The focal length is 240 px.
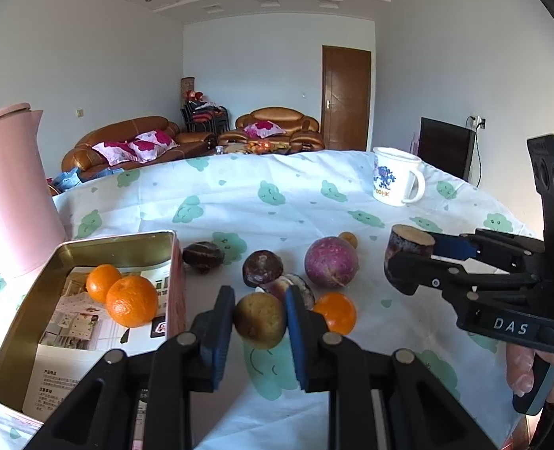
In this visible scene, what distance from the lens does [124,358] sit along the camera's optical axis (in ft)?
0.194

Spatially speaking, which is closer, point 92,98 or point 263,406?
point 263,406

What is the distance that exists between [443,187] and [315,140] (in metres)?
3.062

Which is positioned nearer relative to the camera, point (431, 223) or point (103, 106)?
point (431, 223)

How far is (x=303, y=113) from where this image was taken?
13.055 feet

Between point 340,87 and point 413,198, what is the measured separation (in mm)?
4164

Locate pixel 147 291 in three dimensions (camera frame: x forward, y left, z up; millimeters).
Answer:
(169, 103, -54)

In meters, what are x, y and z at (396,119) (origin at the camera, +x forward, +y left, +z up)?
(2.985, -1.771, 1.534)

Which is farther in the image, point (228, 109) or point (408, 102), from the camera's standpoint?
point (228, 109)

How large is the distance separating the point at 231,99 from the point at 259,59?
937 millimetres

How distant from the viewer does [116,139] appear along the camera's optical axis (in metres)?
2.215

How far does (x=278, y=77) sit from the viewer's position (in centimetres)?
371.2

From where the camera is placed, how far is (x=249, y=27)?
3297mm

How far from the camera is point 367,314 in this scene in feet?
0.652

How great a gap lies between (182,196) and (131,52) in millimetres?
3682

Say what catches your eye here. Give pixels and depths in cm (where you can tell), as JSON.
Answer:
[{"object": "small yellow-brown fruit", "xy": [259, 320], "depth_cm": 10.1}, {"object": "open pink tin", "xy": [178, 262]}, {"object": "pink kettle", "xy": [9, 191]}, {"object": "white mug", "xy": [395, 181], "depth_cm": 40.1}, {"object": "round purple fruit", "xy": [331, 262], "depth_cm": 20.9}]

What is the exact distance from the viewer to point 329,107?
389.0cm

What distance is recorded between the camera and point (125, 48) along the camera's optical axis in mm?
2211
